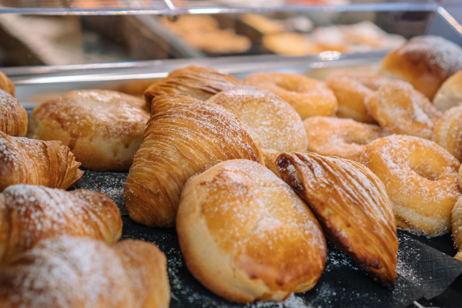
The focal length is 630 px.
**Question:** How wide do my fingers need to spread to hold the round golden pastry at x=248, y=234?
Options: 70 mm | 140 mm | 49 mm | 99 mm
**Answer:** 99 mm

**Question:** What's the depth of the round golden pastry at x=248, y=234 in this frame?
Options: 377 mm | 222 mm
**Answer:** 377 mm

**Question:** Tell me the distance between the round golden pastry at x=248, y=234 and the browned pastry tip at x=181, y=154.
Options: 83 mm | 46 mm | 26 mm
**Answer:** 83 mm

